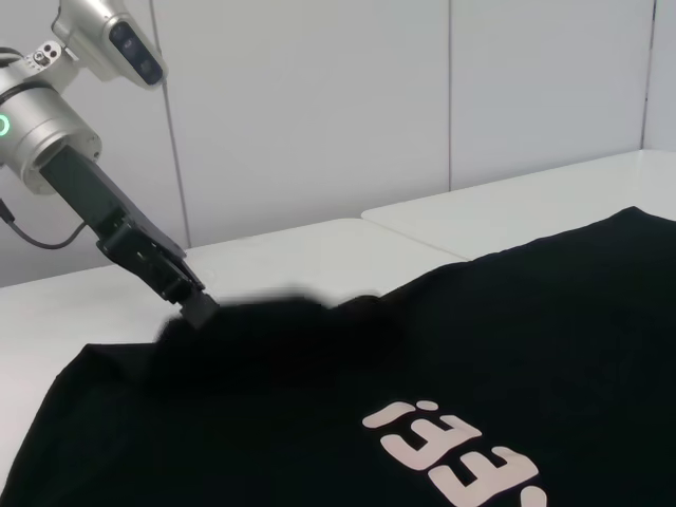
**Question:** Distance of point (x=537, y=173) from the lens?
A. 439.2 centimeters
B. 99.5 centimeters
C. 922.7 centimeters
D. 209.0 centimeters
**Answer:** B. 99.5 centimeters

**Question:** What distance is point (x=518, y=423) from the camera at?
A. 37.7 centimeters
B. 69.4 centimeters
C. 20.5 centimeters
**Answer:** A. 37.7 centimeters

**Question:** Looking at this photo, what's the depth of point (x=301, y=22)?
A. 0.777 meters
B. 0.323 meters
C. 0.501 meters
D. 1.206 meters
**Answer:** A. 0.777 meters

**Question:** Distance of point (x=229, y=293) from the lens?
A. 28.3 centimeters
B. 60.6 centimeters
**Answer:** B. 60.6 centimeters

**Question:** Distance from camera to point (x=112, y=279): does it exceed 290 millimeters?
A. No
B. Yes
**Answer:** B. Yes

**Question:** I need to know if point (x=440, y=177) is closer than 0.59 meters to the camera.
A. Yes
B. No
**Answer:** B. No

